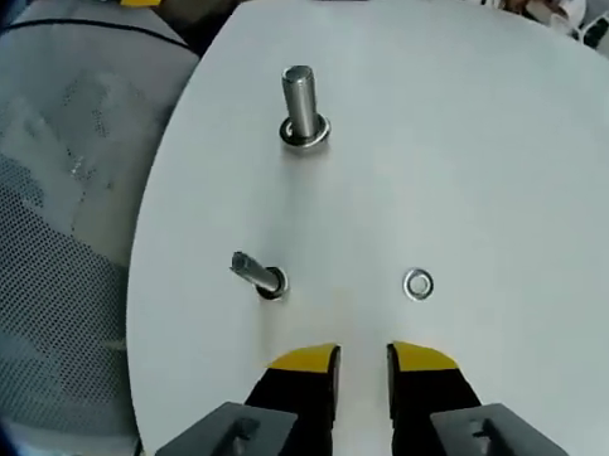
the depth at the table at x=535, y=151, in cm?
17.2 cm
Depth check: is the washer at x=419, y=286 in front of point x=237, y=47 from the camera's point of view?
Yes
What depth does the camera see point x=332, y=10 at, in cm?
30.8 cm
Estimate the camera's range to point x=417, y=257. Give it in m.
0.158 m
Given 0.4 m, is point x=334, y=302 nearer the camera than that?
Yes
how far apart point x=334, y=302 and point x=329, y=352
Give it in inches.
2.4 in
